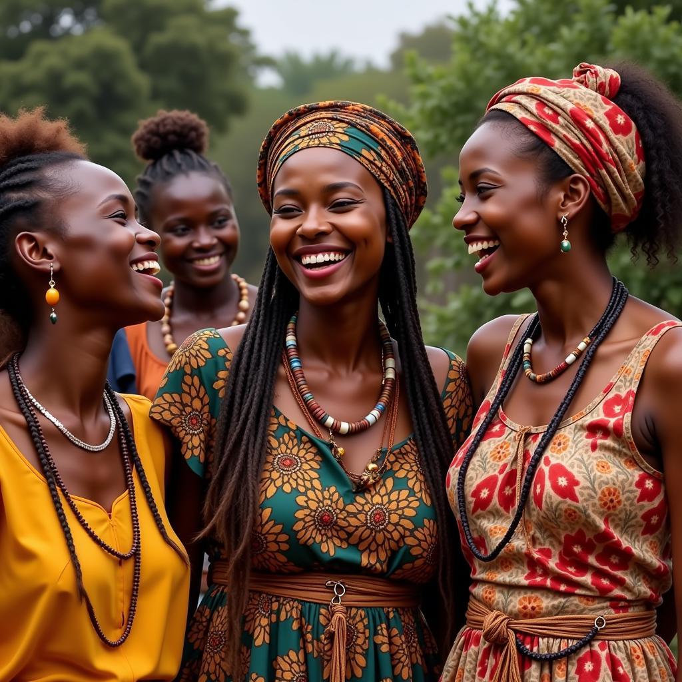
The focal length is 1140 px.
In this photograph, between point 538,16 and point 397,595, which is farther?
point 538,16

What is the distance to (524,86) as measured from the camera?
3543 millimetres

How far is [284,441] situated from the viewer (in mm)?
3629

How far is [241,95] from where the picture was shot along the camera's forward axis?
91.1ft

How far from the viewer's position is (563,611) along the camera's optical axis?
127 inches

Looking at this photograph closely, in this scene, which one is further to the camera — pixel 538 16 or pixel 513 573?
pixel 538 16

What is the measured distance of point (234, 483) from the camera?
11.4 feet

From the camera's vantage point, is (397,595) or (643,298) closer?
(397,595)

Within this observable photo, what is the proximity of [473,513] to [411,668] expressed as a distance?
0.55 meters

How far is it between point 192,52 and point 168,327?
22.7 meters

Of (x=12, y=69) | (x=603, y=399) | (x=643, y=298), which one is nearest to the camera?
(x=603, y=399)

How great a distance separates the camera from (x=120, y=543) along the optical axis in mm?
3262

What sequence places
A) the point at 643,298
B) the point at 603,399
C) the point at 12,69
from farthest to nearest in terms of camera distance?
the point at 12,69
the point at 643,298
the point at 603,399

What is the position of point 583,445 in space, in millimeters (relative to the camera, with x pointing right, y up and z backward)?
(686, -297, -3223)

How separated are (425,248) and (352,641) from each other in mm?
5266

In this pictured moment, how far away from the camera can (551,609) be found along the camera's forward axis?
323 centimetres

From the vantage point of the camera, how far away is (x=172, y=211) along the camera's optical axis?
5.53 meters

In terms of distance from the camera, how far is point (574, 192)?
3.42 m

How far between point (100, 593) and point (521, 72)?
5.75m

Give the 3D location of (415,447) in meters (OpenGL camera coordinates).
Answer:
(0.24, -0.35, -3.74)

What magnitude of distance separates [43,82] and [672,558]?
76.4 ft

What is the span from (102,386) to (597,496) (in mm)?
1495

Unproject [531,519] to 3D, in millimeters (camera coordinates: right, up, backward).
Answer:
(547, -513, -3271)
